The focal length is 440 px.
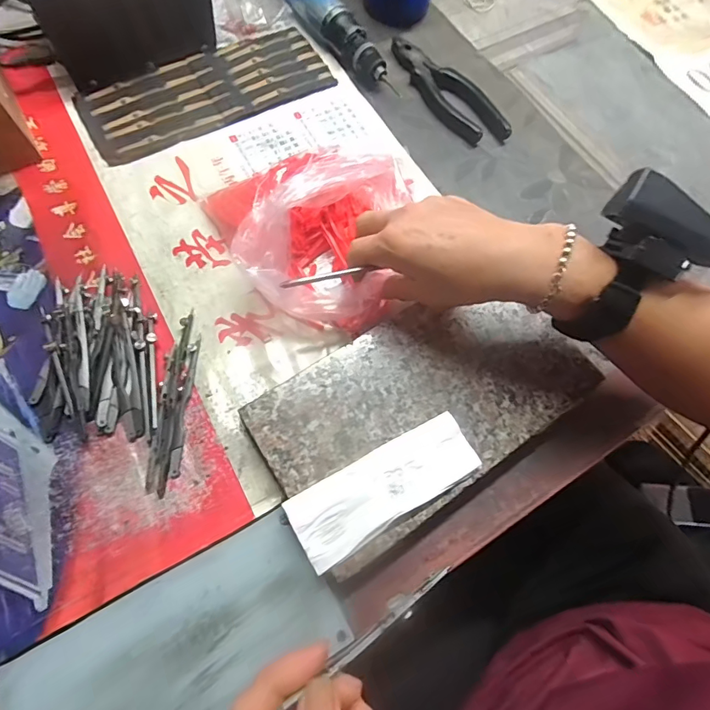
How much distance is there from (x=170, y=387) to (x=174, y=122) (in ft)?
0.901

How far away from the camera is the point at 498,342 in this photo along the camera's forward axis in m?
0.338

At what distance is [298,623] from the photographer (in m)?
0.277

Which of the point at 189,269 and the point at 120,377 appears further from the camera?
the point at 189,269

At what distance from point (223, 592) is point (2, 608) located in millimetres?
139

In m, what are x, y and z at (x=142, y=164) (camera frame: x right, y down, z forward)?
(-0.200, -0.179, 0.412)

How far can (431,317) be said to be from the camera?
35.0cm

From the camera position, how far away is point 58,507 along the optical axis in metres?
0.300

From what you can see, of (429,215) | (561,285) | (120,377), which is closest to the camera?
(561,285)

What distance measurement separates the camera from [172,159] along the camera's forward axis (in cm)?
41.7

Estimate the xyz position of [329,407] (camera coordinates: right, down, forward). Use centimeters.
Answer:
(-1.8, 3.8, 31.3)

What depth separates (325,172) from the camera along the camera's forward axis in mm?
346

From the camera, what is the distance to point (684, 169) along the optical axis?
0.457 meters

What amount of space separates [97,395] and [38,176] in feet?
0.754

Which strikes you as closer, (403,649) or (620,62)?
(403,649)

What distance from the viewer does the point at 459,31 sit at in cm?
51.1

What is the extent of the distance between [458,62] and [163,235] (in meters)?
0.380

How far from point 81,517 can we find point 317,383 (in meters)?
0.184

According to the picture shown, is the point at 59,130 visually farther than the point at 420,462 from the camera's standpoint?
Yes

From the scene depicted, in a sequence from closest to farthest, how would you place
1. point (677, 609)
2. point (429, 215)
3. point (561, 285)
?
point (561, 285), point (429, 215), point (677, 609)

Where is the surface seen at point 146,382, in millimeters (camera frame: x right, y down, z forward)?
(-157, 20, 329)

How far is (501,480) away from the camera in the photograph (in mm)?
325

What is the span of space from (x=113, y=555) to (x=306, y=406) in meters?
0.160
